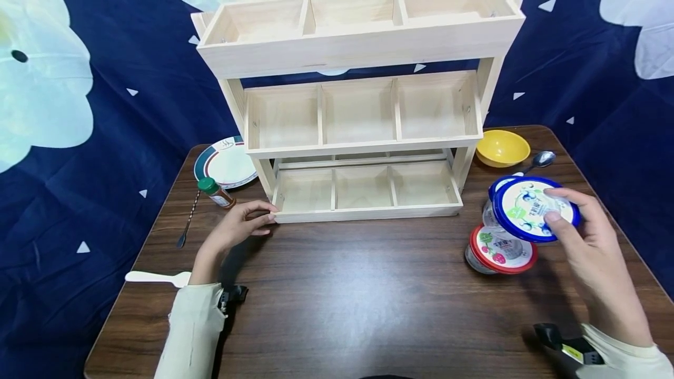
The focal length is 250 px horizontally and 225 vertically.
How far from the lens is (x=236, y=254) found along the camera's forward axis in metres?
0.526

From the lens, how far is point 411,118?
45.7 cm

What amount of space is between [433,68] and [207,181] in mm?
550

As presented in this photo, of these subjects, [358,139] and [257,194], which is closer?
[358,139]

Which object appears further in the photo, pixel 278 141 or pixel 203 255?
pixel 278 141

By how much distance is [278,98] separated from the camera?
1.556 ft

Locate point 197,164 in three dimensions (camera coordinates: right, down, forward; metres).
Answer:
(-0.399, -0.072, 0.667)

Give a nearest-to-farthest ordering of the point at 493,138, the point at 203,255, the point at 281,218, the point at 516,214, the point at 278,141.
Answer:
the point at 516,214 → the point at 203,255 → the point at 278,141 → the point at 281,218 → the point at 493,138

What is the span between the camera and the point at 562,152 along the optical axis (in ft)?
2.025

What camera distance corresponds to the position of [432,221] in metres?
0.539

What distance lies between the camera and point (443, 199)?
0.567m

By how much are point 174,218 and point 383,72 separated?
60.9 centimetres

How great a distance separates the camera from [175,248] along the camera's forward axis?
550mm

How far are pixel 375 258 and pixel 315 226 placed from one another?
0.150 meters

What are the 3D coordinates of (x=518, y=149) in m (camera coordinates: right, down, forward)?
(0.394, -0.098, 0.565)

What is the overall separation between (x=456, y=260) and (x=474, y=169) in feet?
0.854

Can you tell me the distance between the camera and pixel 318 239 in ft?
1.739

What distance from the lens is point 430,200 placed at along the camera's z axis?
567mm

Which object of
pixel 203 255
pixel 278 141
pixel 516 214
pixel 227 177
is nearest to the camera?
pixel 516 214

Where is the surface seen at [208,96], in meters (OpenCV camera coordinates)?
(-0.347, -0.259, 0.626)

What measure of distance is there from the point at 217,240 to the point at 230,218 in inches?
2.03

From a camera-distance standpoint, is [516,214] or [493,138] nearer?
[516,214]

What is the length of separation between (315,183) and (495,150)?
44.4 centimetres
